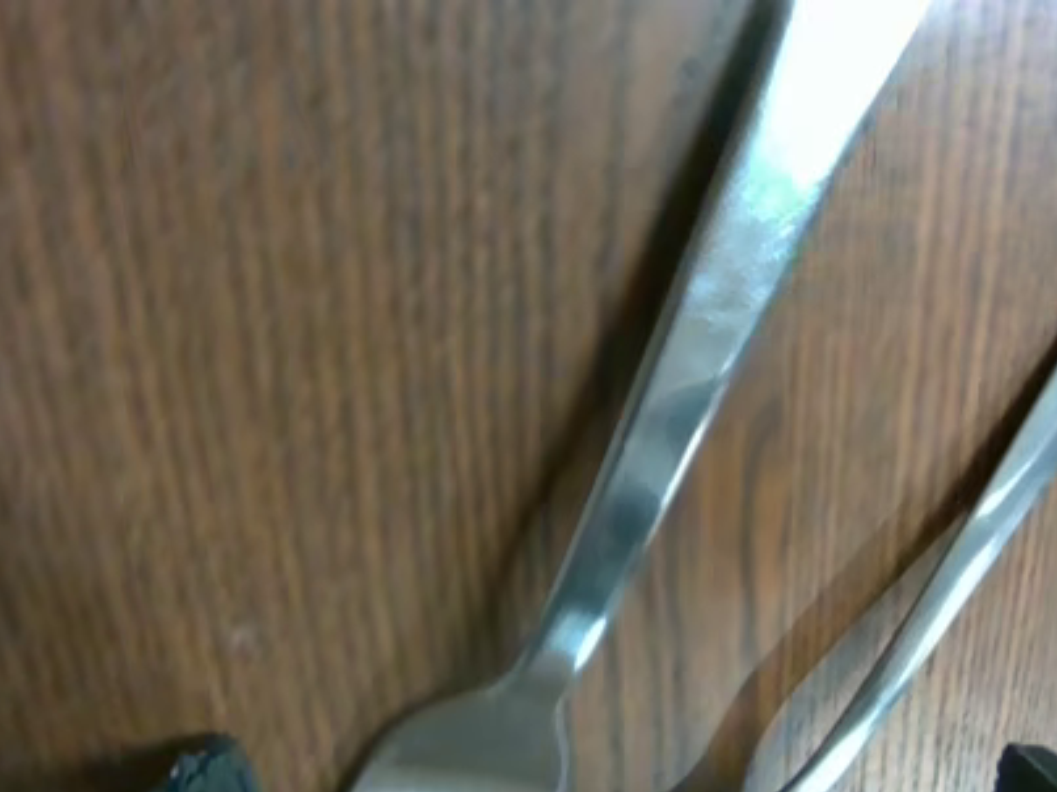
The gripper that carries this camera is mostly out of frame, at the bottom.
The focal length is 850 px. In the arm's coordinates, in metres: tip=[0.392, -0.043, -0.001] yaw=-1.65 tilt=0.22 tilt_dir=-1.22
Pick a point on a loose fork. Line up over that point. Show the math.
Loose fork: at (651, 447)
Spot straight below the gripper: (595, 713)
Gap right in the image ≈ 0.006 m
Gap up in the image ≈ 0.036 m
Image right, in the arm's axes = (cos(yaw), sin(yaw)) = (cos(-1.65), sin(-1.65)) = (-0.079, -0.997)
Image up, in the arm's axes = (-sin(yaw), cos(yaw)) = (0.997, -0.079)
Move = gap right * image right + gap up * image up = 0.006 * (-0.079, -0.997) + 0.036 * (0.997, -0.079) = (0.035, -0.009) m
Goal = tip + move = (0.392, -0.043) + (0.035, -0.009) = (0.427, -0.052) m
Length of the move = sqrt(0.035^2 + (-0.009)^2) = 0.036 m
Lined up already (within 0.02 m)? 0.036 >= 0.02, so no
